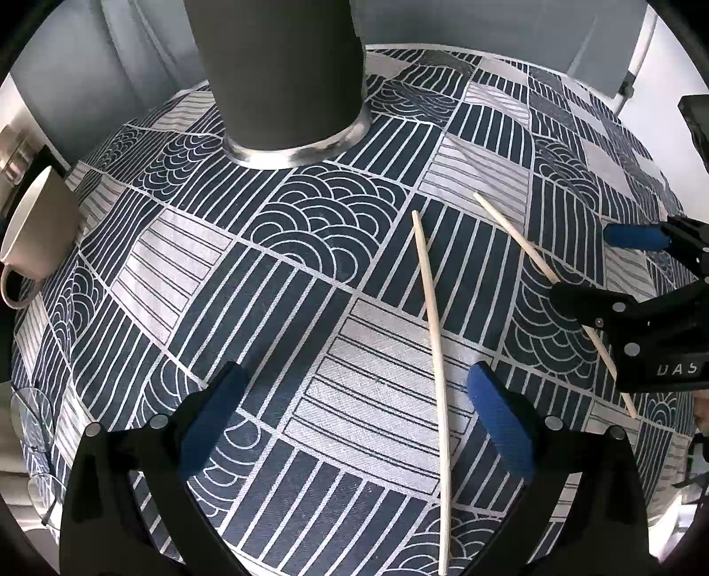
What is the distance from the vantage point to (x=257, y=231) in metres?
0.14

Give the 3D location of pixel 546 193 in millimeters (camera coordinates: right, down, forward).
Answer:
(143, -71, 157)

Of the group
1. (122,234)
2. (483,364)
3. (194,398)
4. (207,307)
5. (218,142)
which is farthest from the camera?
(218,142)

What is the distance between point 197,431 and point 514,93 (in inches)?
16.07

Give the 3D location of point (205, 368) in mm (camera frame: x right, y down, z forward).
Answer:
(-71, 38, 115)

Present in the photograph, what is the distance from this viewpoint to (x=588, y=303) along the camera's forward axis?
9.5 centimetres

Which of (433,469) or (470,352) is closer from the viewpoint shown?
(433,469)

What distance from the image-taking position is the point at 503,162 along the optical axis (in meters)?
0.17

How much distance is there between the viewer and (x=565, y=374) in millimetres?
110

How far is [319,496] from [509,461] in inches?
3.12

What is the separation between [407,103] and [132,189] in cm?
25.1

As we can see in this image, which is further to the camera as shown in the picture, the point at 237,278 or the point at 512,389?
the point at 237,278

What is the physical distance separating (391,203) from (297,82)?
0.09m

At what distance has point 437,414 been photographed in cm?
10.7

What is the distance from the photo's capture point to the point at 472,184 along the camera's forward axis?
0.16 meters

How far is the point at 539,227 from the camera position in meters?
0.14

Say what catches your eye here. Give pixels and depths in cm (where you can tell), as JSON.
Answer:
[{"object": "blue-and-white tablecloth", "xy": [275, 284], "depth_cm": 13.2}, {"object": "dark utensil holder", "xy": [279, 67], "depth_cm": 10.3}, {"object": "beige mug", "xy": [33, 239]}, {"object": "clear glass", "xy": [31, 417]}]

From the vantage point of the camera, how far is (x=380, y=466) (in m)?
0.10
